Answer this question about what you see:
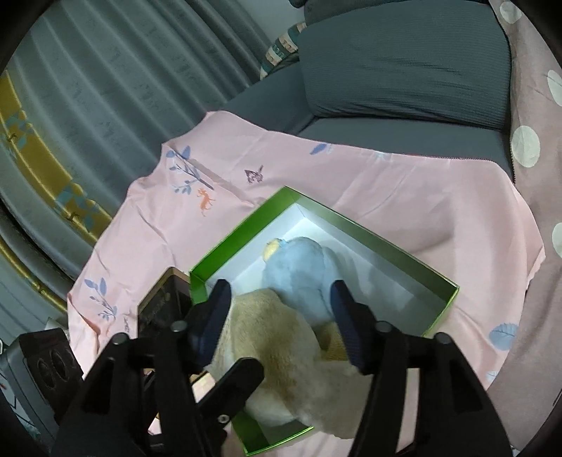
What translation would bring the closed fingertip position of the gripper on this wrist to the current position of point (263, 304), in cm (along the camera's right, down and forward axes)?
(-1.6, 2.3, 3.5)

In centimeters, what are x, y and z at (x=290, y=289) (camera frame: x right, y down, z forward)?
(0.8, 5.5, 19.5)

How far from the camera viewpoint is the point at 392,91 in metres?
0.39

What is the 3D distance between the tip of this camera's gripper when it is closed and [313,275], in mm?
70

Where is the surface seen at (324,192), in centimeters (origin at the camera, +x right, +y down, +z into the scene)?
(7.7, -7.0, 39.4)

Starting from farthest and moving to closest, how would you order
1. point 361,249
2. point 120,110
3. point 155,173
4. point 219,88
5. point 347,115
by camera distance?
point 219,88
point 120,110
point 155,173
point 347,115
point 361,249

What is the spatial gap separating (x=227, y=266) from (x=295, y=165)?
0.29 metres

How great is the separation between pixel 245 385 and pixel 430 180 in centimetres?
34.9

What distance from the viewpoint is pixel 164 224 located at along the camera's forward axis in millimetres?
605

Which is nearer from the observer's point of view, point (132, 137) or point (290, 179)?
point (290, 179)

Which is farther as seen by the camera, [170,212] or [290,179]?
[170,212]

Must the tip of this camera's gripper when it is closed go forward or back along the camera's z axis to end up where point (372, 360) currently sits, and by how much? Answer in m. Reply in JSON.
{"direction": "back", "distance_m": 0.067}

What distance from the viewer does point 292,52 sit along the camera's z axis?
0.69 m

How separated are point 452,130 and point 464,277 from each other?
0.35 meters

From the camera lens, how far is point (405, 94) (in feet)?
1.20

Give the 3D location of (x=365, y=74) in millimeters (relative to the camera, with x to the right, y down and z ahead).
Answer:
(213, -401, 419)

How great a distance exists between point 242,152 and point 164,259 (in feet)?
1.28

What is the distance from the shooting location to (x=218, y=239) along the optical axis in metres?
0.47

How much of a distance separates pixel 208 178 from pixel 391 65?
22.46 inches

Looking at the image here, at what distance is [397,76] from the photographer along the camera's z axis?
35.5 cm

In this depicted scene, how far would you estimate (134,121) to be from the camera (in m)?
0.79

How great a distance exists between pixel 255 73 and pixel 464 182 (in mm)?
1236

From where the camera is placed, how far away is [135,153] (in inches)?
33.52

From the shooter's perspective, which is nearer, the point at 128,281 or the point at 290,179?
the point at 290,179

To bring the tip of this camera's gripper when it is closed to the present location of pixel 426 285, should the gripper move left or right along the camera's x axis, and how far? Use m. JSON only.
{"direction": "right", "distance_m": 0.123}

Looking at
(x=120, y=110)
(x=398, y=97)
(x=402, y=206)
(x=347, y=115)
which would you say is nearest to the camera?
(x=402, y=206)

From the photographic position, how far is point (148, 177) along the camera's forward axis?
0.63m
